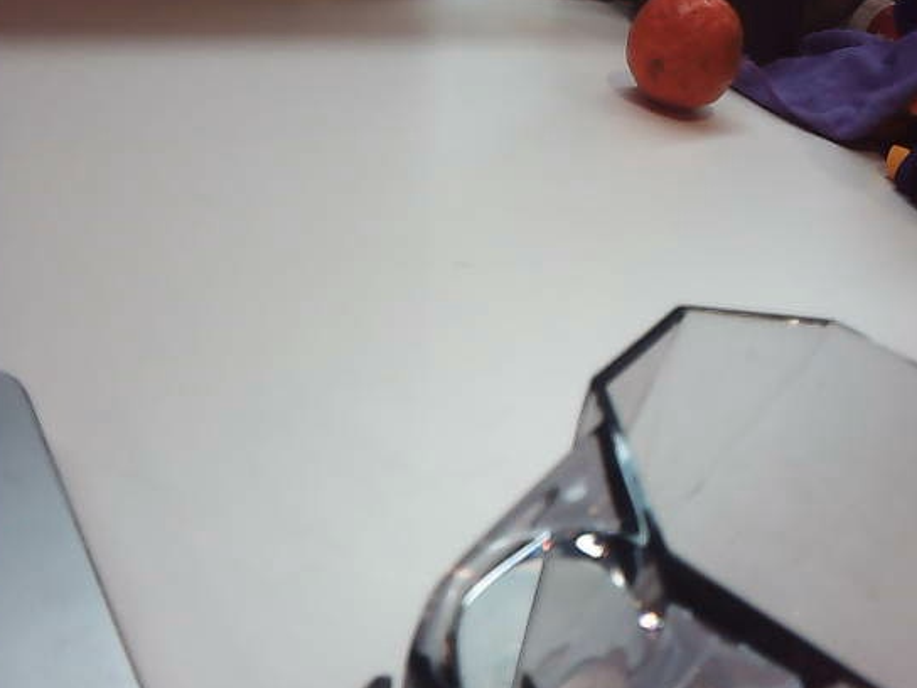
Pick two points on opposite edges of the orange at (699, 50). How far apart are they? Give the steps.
True span ≈ 7.4 cm
Edges: (627, 50), (740, 50)
Span in the image = 740 - 627 = 113 px
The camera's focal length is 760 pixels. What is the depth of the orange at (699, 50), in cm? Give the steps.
Depth = focal length × true span / span in the image = 760 × 7.4 / 113 = 49.8 cm
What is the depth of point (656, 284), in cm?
35.0
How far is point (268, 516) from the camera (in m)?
0.203
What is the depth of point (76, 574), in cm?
15.6
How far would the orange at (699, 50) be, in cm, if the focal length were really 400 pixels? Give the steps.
Depth = focal length × true span / span in the image = 400 × 7.4 / 113 = 26.2 cm
